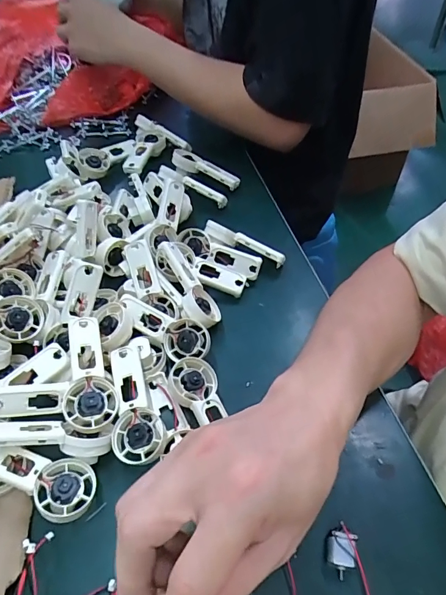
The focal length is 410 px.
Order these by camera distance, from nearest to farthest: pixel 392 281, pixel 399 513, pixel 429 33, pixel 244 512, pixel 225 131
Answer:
pixel 244 512 → pixel 399 513 → pixel 392 281 → pixel 225 131 → pixel 429 33

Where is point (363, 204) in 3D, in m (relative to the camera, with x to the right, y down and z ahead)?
(0.560, -0.368, 1.638)

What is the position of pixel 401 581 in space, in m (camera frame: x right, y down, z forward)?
(0.119, 0.189, 0.274)

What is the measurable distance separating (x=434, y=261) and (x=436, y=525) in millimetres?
200

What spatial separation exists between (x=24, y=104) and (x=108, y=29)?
0.636ft

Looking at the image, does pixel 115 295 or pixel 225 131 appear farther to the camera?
pixel 225 131

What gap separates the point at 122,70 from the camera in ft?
1.913

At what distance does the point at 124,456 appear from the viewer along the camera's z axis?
0.308 m

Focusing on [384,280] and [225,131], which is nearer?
[384,280]

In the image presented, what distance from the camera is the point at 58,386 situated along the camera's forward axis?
0.319m

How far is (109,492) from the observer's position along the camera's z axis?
0.308 metres

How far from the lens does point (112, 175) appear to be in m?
0.544

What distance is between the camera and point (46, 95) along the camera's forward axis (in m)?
0.656

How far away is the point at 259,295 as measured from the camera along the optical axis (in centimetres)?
42.6

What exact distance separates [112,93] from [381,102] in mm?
936

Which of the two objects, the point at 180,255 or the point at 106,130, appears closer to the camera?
the point at 180,255

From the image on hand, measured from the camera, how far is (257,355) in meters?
0.387

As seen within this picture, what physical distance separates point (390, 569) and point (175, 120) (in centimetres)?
57.4

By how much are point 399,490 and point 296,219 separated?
1.760ft

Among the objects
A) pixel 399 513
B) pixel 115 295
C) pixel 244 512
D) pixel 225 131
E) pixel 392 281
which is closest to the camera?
pixel 244 512

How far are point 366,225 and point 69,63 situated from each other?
132.6cm

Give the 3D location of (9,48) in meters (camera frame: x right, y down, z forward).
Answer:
(-0.345, -0.402, 0.665)

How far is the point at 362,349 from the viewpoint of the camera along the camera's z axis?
28.9 cm
